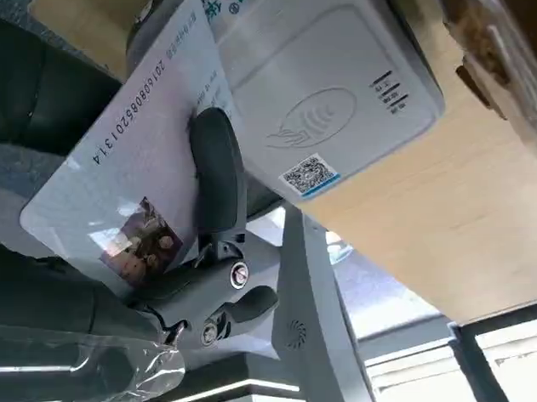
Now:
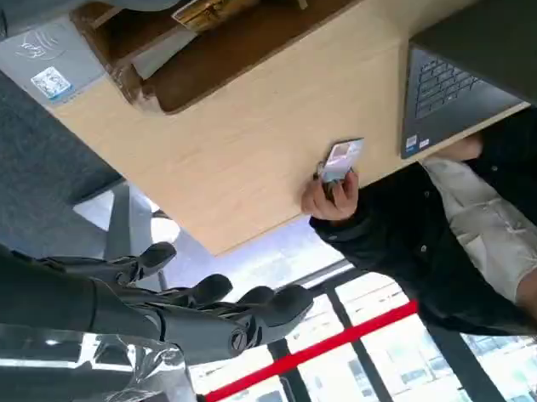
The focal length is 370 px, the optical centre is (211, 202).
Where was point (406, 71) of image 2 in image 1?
out of view
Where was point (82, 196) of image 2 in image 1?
[252, 214]
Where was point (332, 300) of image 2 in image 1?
out of view
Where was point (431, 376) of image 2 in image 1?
out of view
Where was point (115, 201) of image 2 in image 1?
[286, 218]
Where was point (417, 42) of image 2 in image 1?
out of view
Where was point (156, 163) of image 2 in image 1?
[414, 236]
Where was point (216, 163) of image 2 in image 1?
[508, 226]
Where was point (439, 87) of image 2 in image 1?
out of view
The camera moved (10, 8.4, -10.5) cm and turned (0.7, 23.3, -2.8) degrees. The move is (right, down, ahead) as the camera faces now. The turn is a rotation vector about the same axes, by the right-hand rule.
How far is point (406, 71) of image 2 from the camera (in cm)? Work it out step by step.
Same point in image 1: out of view, so can't triangulate
Depth by eye ≈ 44.2 cm
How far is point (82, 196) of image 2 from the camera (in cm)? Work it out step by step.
Same point in image 1: (252, 214)
Lens distortion: small
With the camera's turn undone = (252, 214) rotated by (-0.7, -23.3, 2.8) degrees = (97, 217)
Parallax in y = 217 - 196 = 21 px
Pixels from centre = 217 - 202 = 15 px
Depth = (focal length × move down - pixels from centre × move ahead) / parallax = (370 × 8.4 - 15 × (-10.5)) / 21 = (3108 - (-157.5)) / 21 = 3265.5 / 21 = 155.5 cm
